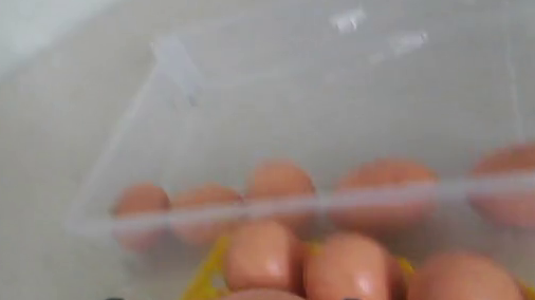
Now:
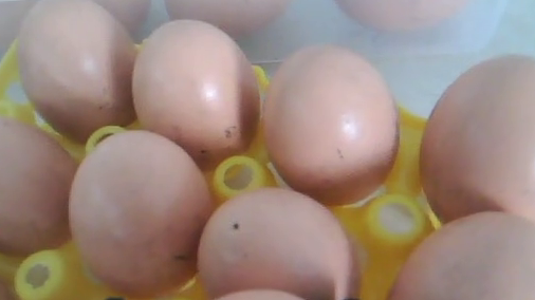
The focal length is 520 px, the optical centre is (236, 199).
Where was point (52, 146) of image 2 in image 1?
out of view
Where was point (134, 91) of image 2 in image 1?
[306, 284]
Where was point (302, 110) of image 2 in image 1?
[438, 298]
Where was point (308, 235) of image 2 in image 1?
out of view
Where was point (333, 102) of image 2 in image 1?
[463, 292]
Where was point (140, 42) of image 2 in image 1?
[307, 243]
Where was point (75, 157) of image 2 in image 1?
out of view
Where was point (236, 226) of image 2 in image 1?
out of view
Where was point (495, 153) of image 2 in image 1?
out of view
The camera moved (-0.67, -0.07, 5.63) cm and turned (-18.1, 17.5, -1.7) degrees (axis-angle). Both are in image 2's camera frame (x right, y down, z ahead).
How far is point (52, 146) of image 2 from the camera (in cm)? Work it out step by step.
In image 1: out of view, so can't triangulate
Depth ≈ 17.7 cm
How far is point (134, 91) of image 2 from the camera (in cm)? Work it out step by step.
In image 1: (306, 284)
Lens distortion: small
Corrected for the turn = (306, 284) rotated by (18.1, -17.5, 1.7) degrees = (144, 117)
Disparity in y = 117 - 91 = 26 px
Pixels from centre = 117 - 199 = -82 px
Depth = (focal length * move down - pixels from centre * move ahead) / disparity = (520 * (-0.07) - (-82) * 5.63) / 26 = (-36.4 - (-461.66)) / 26 = 425.26 / 26 = 16.4 cm
